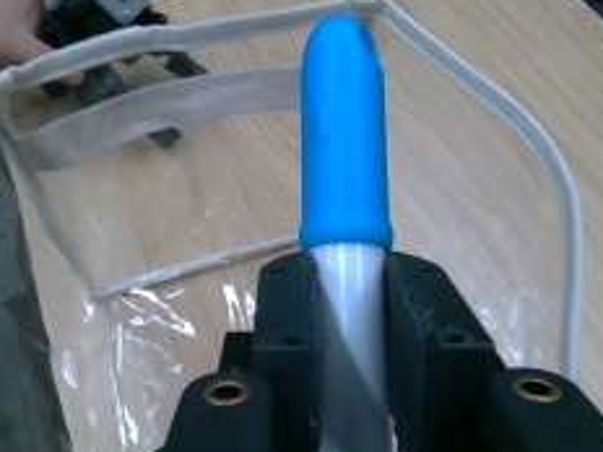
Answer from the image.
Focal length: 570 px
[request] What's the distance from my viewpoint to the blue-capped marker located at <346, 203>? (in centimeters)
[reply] 12.1
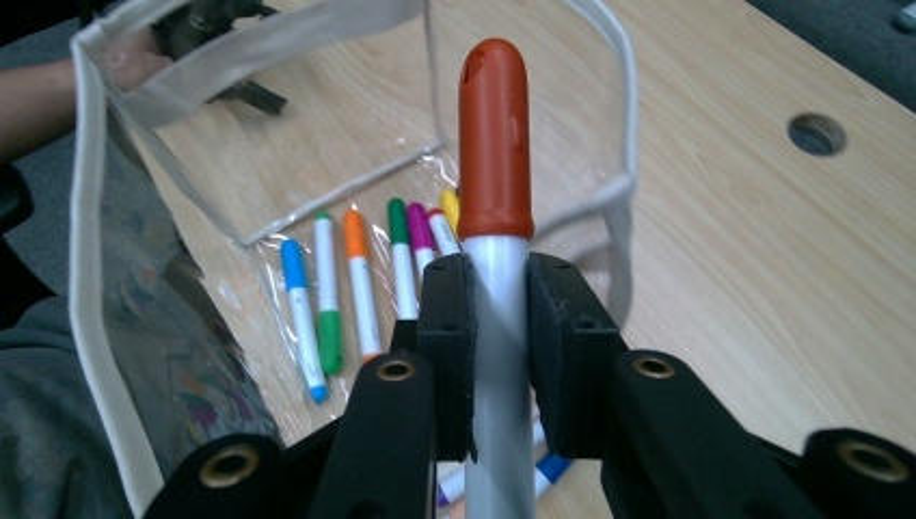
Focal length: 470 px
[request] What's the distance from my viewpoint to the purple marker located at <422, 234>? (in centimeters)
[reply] 37.8
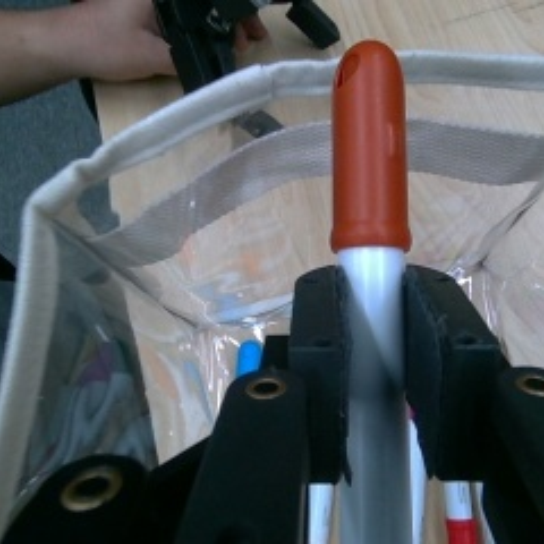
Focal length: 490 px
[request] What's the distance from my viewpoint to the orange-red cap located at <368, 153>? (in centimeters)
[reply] 12.3
